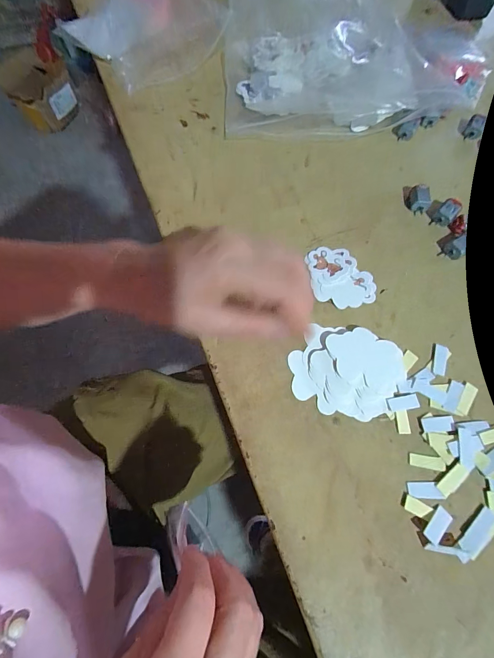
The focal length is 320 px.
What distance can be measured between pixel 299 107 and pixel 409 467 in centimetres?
41.3

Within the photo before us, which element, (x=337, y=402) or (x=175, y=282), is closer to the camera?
(x=175, y=282)

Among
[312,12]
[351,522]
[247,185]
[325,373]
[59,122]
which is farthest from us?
[59,122]

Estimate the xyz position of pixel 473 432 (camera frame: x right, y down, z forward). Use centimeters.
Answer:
(18.4, 8.4, 25.8)

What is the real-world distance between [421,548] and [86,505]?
283 millimetres

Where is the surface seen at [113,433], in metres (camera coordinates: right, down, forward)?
(-0.151, 0.118, 0.360)

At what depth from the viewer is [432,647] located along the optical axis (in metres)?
0.208

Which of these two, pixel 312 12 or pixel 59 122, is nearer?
pixel 312 12

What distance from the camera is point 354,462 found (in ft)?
0.824

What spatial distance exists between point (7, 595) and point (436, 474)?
308 mm

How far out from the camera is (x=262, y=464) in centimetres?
25.0

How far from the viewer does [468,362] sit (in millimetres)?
286

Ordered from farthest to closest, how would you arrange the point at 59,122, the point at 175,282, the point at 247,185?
the point at 59,122, the point at 247,185, the point at 175,282

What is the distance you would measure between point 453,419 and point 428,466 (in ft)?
0.148

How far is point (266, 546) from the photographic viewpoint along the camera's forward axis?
681 mm

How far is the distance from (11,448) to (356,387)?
0.283 meters

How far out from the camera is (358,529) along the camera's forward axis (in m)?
0.233

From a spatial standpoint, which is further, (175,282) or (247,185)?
(247,185)

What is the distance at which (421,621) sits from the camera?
21.3 cm

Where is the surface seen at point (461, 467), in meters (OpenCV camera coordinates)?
(0.168, 0.109, 0.248)

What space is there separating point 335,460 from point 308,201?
265 millimetres

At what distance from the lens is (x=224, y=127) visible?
1.304 ft

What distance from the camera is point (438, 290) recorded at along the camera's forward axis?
0.316 meters
